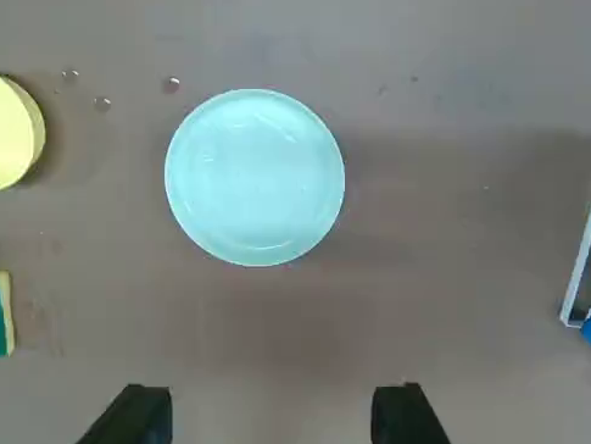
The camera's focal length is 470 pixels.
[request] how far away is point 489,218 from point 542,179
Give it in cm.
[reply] 6.7 centimetres
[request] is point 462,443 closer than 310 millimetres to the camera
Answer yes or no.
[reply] No
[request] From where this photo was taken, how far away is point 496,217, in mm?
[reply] 509 millimetres
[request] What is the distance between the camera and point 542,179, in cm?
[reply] 49.6 centimetres
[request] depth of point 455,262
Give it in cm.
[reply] 52.6 centimetres
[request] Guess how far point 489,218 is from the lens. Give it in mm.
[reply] 510 millimetres
